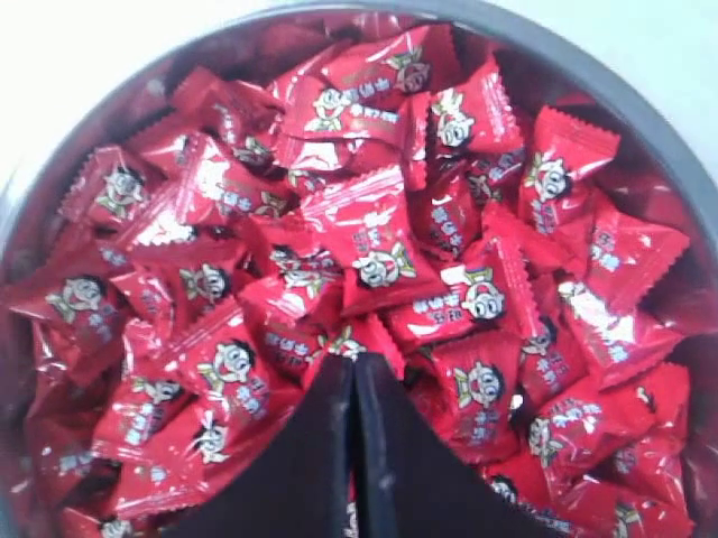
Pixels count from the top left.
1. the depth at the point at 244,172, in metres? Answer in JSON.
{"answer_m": 0.181}
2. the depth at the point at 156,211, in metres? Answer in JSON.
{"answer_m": 0.186}
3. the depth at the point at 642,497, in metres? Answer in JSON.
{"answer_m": 0.160}
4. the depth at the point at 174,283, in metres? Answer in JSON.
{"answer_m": 0.171}
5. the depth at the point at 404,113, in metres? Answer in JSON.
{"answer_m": 0.163}
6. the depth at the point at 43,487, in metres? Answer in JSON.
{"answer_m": 0.179}
